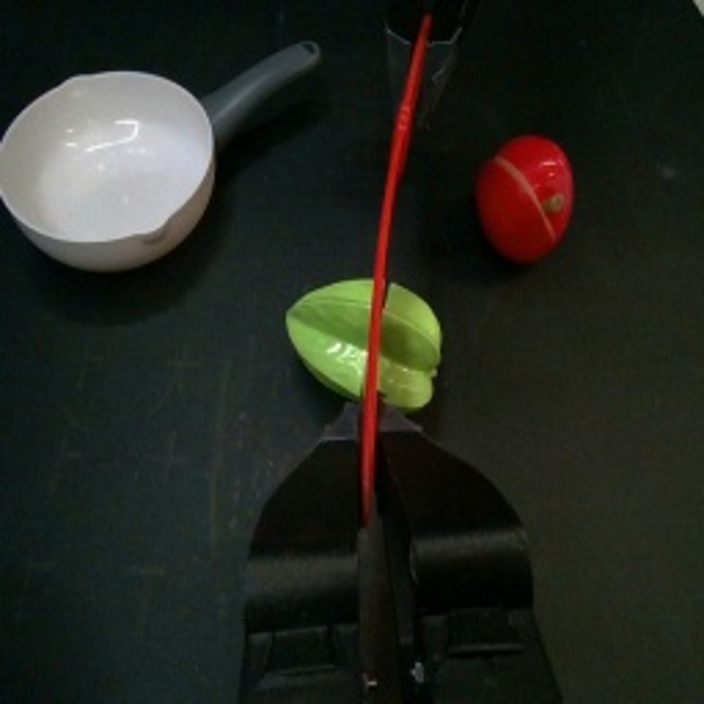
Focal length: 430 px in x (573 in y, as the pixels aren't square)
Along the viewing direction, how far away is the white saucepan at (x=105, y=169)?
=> Close to 271 mm.
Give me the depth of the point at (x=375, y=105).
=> 318 mm.
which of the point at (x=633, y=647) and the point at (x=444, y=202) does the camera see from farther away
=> The point at (x=444, y=202) is the farther one.
